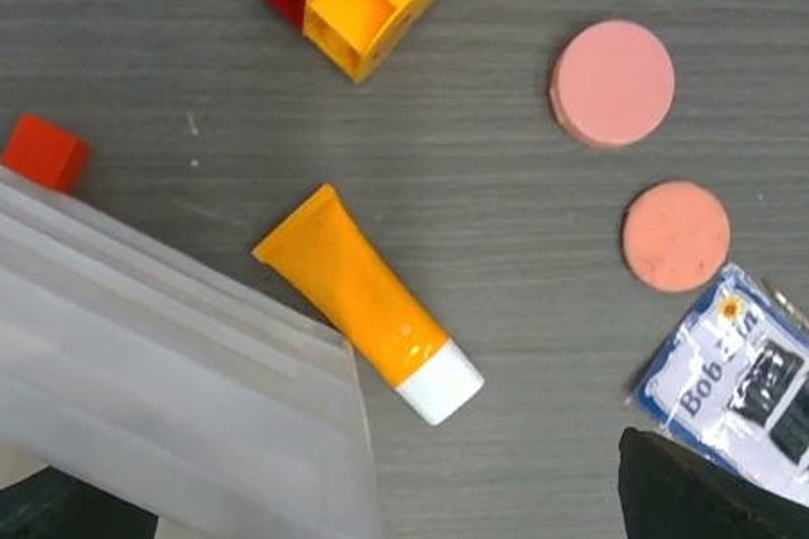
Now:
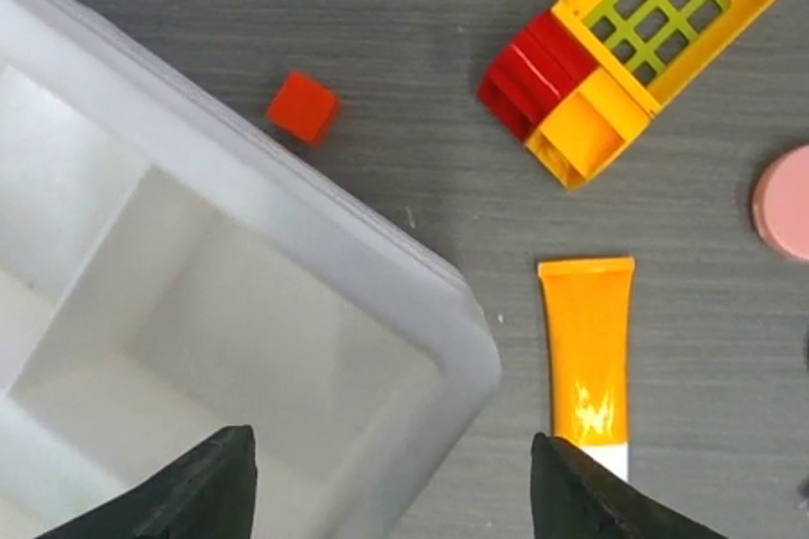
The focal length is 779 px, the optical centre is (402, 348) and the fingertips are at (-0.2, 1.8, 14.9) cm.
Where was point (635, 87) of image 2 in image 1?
out of view
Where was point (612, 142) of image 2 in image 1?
[385, 12]
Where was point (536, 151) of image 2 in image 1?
[315, 37]
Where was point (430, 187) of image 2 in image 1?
[210, 89]
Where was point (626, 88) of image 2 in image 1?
out of view
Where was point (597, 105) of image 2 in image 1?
out of view
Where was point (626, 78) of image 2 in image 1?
out of view
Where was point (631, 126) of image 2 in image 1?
out of view
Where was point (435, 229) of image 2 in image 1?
[221, 134]
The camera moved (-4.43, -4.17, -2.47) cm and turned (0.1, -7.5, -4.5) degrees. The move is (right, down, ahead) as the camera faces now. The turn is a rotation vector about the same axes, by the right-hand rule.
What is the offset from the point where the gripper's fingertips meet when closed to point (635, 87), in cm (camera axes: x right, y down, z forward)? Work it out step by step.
Same point in image 1: out of view, so can't triangulate
Estimated depth ≈ 32.8 cm
Right of the camera = (x - centre x) × depth / focal length = (635 - 402) × 32.8 / 779 = 9.8 cm
Down from the camera = (y - centre y) × depth / focal length = (87 - 348) × 32.8 / 779 = -11.0 cm
From the fingertips = (right, down, depth) - fingertips = (9.8, -11.0, 32.8) - (-0.2, 1.8, 14.9) = (10.0, -12.8, 17.9) cm
Between the fingers? no
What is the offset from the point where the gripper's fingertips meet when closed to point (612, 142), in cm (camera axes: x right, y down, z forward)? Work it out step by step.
Same point in image 1: (385, 12)
Lens distortion: small
Without the rotation = (385, 12) rotated by (-0.1, 7.5, 4.5) degrees = (514, 15)
Parallax in y = 15 - 142 = -127 px
Pixels from centre = 15 - 348 = -333 px
Depth = (focal length × move down - pixels from centre × move ahead) / parallax = (779 × (-4.17) - (-333) × (-2.47)) / (-127) = (-3248.43 - 822.51) / (-127) = -4070.94 / (-127) = 32.1 cm
Right of the camera = (x - centre x) × depth / focal length = (612 - 402) × 32.1 / 779 = 8.7 cm
Down from the camera = (y - centre y) × depth / focal length = (142 - 348) × 32.1 / 779 = -8.5 cm
From the fingertips = (right, down, depth) - fingertips = (8.7, -8.5, 32.1) - (-0.2, 1.8, 14.9) = (8.9, -10.3, 17.2) cm
Between the fingers? no
